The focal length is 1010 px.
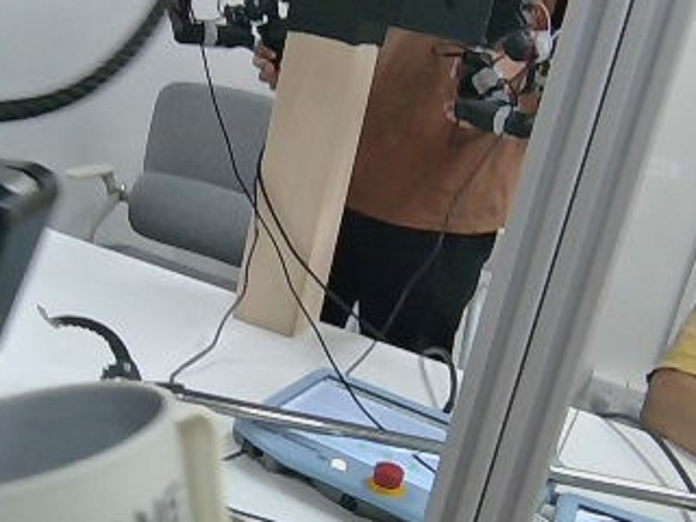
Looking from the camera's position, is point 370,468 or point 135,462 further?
point 370,468

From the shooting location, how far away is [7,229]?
0.228 m

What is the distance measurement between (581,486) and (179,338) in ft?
1.521

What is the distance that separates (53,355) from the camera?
1.037m

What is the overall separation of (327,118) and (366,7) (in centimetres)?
13.6

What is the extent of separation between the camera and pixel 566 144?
534 millimetres

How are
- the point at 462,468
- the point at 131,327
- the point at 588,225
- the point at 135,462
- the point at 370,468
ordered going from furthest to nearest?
the point at 131,327, the point at 370,468, the point at 462,468, the point at 588,225, the point at 135,462

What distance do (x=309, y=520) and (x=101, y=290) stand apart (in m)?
0.490

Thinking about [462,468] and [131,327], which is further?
[131,327]

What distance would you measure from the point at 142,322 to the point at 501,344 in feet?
2.210

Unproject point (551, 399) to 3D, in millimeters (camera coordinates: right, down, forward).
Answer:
(113, 77, 575)

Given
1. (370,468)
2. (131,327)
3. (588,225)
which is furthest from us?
(131,327)

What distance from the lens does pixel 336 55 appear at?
46.14 inches

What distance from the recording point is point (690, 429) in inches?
47.05

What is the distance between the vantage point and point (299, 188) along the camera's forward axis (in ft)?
4.010

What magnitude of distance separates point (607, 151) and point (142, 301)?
801 millimetres

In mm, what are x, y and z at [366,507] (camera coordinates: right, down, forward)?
(15, 215, 880)

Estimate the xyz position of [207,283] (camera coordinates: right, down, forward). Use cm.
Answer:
(-18.7, 3.0, 132.7)

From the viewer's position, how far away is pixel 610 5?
511 mm

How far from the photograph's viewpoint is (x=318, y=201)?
1214mm

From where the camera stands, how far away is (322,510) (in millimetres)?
884

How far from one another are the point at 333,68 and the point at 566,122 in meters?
0.675
